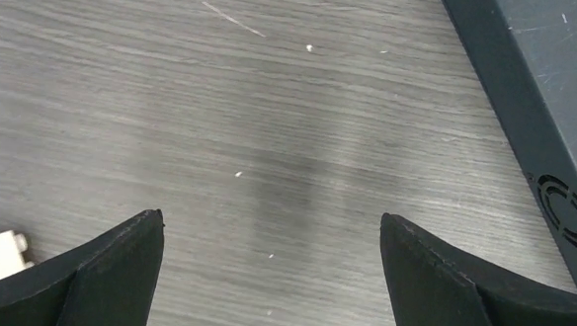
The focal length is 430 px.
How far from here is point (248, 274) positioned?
8.69 inches

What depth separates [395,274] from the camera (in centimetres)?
13.1

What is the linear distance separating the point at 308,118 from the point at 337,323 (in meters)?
0.11

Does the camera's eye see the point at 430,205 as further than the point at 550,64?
Yes

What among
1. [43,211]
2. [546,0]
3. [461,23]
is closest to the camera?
[546,0]

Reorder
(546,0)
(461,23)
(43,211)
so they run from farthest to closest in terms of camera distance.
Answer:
(43,211) → (461,23) → (546,0)

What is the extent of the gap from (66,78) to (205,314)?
5.68 inches

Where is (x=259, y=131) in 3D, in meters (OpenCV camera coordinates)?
(-0.015, -0.016, 0.218)

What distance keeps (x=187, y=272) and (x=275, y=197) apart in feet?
0.20

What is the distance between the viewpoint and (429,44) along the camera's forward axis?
0.21 meters

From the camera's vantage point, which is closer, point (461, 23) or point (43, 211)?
point (461, 23)

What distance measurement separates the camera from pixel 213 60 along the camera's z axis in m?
0.22

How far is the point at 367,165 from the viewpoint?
0.707 feet

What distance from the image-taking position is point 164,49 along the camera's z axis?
0.717 ft

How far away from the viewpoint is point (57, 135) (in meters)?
0.22

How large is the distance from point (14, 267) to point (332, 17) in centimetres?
20.5

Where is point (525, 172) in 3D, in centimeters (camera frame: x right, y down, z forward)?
(11.5, 0.5, 20.9)

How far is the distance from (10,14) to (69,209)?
0.355 ft

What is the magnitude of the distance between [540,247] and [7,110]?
285mm

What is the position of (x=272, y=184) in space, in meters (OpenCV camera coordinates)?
(-0.008, 0.011, 0.218)

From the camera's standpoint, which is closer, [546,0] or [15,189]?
[546,0]

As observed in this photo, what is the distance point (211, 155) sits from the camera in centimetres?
21.9

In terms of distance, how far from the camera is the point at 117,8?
0.718 ft
